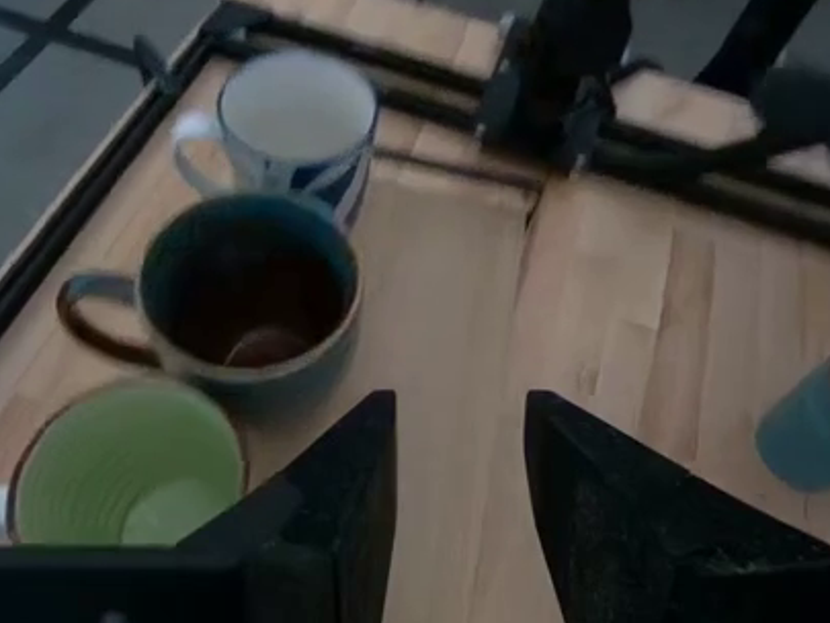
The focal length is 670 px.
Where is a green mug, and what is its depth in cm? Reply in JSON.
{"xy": [130, 470], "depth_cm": 28.5}
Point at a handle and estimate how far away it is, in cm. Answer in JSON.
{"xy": [193, 128], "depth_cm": 35.6}
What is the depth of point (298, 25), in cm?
75.0
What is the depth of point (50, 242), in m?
0.575
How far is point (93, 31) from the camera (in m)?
1.900
